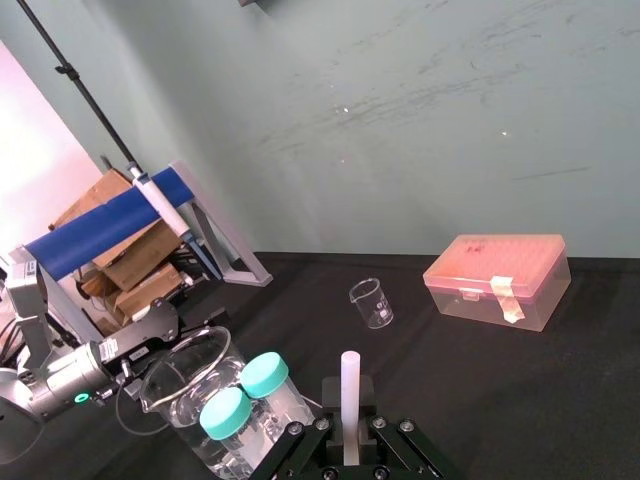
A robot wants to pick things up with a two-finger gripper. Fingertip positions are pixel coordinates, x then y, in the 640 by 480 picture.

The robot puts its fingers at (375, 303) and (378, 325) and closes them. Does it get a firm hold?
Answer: Yes

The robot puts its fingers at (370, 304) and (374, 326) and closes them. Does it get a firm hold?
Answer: Yes

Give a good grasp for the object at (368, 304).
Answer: [[347, 330], [406, 295]]

